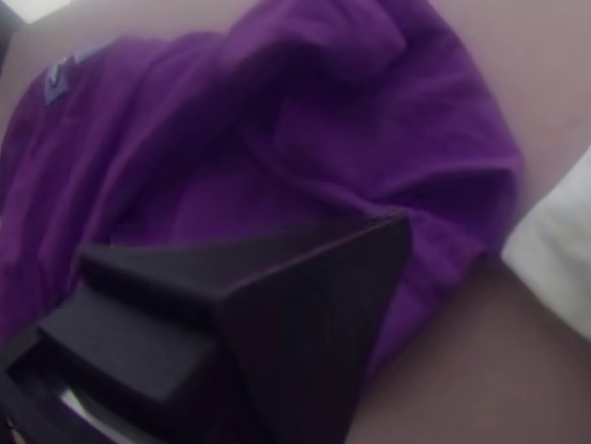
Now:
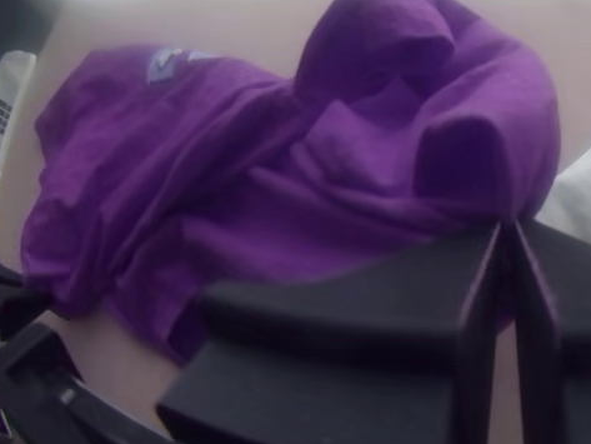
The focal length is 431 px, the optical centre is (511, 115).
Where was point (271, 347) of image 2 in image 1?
on the gripper
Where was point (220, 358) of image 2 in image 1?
on the gripper
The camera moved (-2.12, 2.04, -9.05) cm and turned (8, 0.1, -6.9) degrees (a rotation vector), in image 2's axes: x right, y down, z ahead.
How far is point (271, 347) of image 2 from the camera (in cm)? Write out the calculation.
Same point in image 1: it moves with the camera, so can't triangulate
Depth ≈ 3.9 cm
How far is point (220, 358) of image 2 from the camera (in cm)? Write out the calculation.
Same point in image 1: it moves with the camera, so can't triangulate
Depth ≈ 3.5 cm
